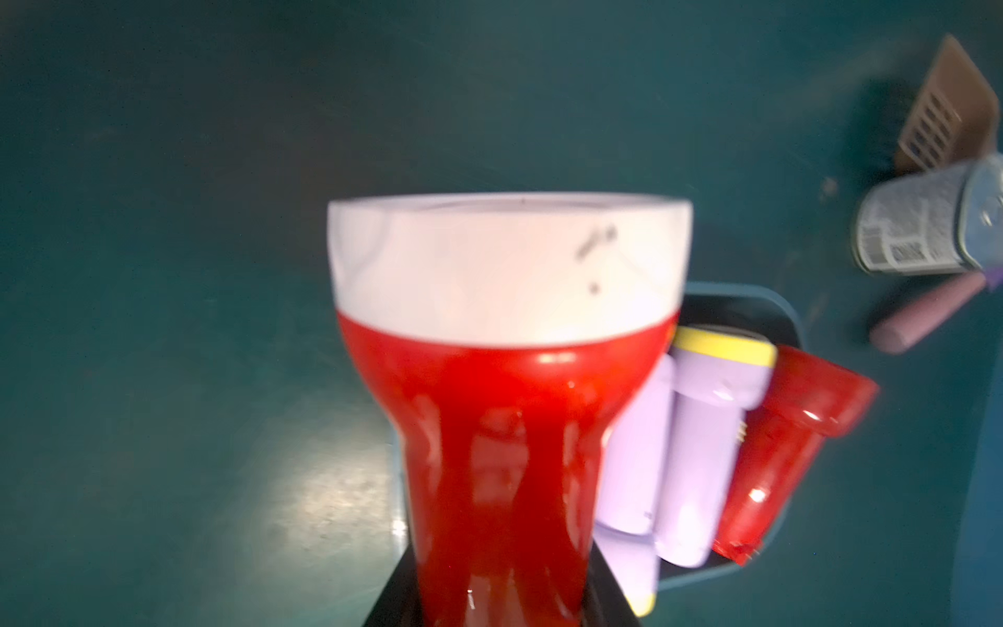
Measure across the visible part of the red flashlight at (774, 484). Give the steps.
Actual size ≈ 12.3 cm
Opposite edges: (738, 563), (831, 363)
Size in pixels = √((831 − 738)² + (563 − 363)²) = 221 px
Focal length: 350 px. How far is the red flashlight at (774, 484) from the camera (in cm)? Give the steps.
Depth = focal length × actual size / size in pixels = 350 × 12.3 / 221 = 19.5 cm
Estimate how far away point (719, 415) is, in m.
0.178
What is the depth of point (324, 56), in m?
0.185
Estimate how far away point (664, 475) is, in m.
0.190
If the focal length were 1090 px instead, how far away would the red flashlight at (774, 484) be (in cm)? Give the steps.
Depth = focal length × actual size / size in pixels = 1090 × 12.3 / 221 = 60.7 cm
